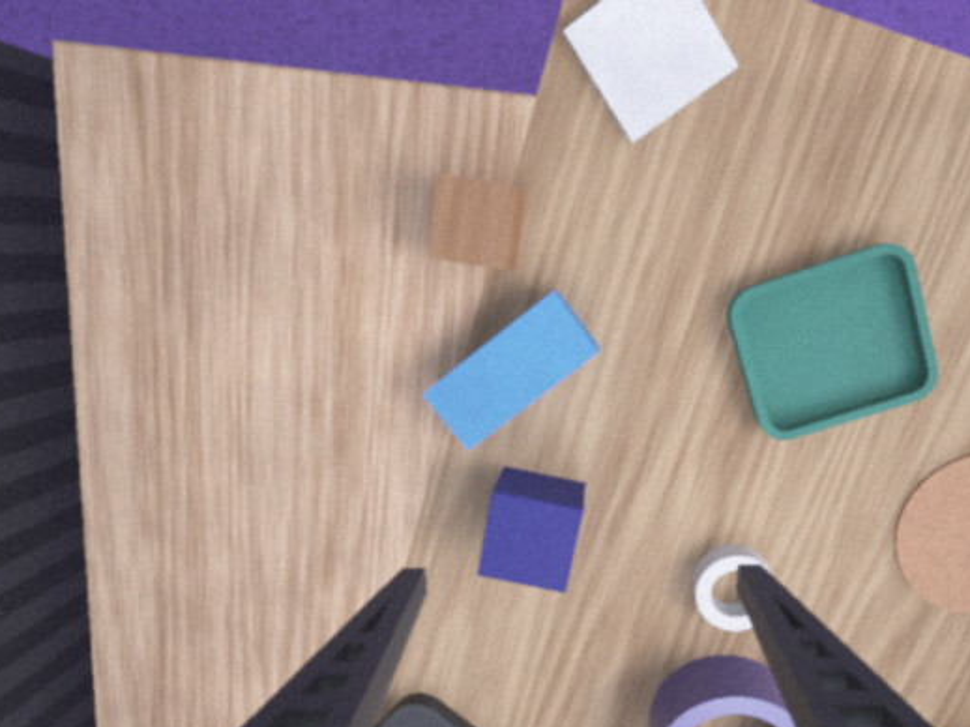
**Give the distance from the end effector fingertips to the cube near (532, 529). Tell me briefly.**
Around 27 centimeters to the cube near (532, 529).

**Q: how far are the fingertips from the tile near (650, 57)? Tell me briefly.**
roughly 34 centimeters

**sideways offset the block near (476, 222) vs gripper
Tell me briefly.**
5 centimeters left, approximately.

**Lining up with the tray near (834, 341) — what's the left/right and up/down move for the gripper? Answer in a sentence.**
Adjust 15 centimeters right and 0 centimeters up.

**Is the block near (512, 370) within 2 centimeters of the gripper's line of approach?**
no

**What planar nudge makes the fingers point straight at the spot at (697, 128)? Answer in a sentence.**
Move 6 centimeters right and 12 centimeters up.

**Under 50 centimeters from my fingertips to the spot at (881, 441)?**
yes

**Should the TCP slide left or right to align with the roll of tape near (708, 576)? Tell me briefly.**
right

